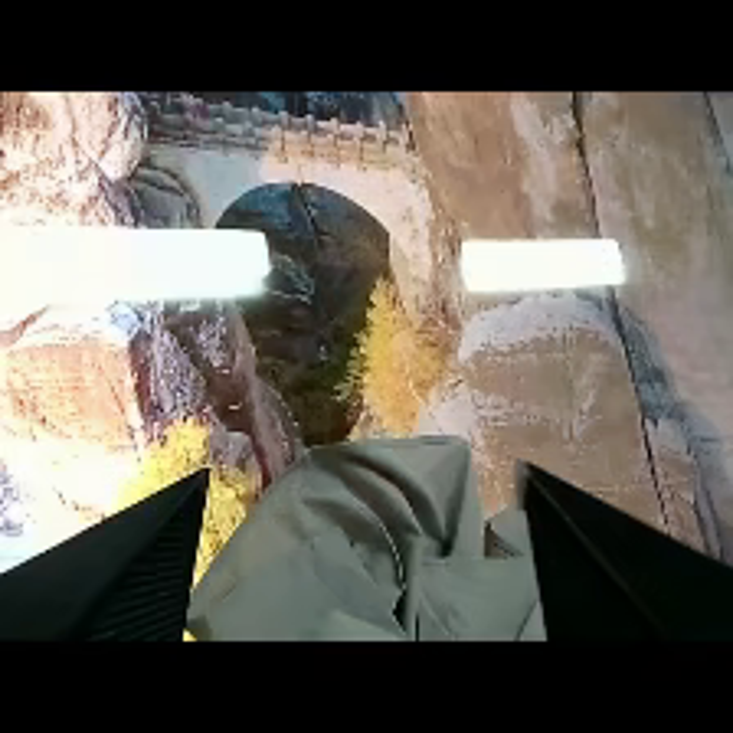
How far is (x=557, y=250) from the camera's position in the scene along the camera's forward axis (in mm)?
450
